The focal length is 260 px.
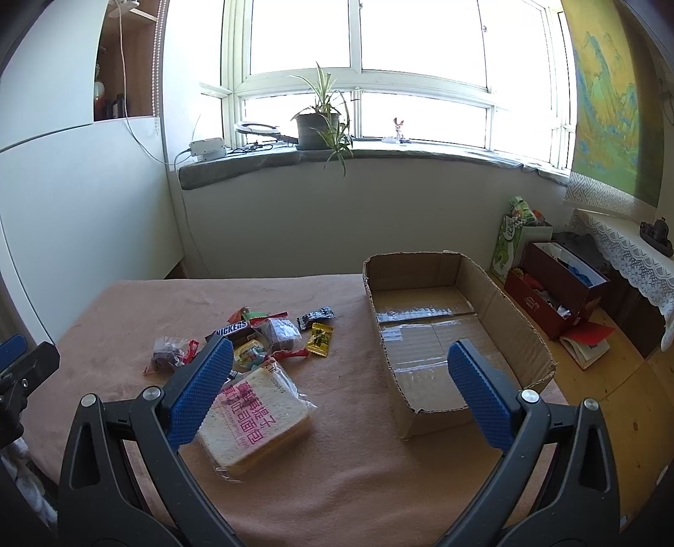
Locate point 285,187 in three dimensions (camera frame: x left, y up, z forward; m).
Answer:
(0.161, 0.232, 0.746)

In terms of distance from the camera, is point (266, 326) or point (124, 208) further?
point (124, 208)

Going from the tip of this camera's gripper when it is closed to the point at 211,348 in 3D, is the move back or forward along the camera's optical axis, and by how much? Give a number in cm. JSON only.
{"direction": "back", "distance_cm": 3.8}

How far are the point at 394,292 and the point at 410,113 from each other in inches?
52.76

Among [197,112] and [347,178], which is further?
[197,112]

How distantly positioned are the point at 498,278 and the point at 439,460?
888 millimetres

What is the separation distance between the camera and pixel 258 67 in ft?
3.794

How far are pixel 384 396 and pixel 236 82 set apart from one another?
1.646 meters

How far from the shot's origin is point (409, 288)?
16.07 inches

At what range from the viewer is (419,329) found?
1.074 feet

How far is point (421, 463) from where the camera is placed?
0.171 metres

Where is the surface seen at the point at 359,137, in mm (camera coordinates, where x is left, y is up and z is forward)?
(-116, 733, 1359)

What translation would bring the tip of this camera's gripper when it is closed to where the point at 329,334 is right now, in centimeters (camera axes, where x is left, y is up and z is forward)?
(1.3, -5.3, 19.9)

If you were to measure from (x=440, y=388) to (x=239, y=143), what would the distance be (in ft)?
5.000

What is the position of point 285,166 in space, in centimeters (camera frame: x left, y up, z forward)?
(15.8, 29.0, 71.8)

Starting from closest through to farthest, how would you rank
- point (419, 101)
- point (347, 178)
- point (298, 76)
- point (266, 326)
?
point (266, 326), point (347, 178), point (298, 76), point (419, 101)

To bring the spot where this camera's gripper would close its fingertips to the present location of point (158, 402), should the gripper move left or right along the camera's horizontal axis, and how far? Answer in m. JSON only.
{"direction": "left", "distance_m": 0.057}

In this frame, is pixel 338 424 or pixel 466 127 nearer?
pixel 338 424

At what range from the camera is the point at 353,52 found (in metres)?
1.134

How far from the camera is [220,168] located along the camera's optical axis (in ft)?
2.323

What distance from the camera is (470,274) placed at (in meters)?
0.365

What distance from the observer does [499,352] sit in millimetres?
268

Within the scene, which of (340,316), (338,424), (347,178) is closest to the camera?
(338,424)

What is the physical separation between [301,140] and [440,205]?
496mm

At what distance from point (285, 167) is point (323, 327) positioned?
552mm

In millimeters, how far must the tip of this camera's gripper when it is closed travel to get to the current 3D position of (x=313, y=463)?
150

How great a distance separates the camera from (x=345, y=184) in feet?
2.474
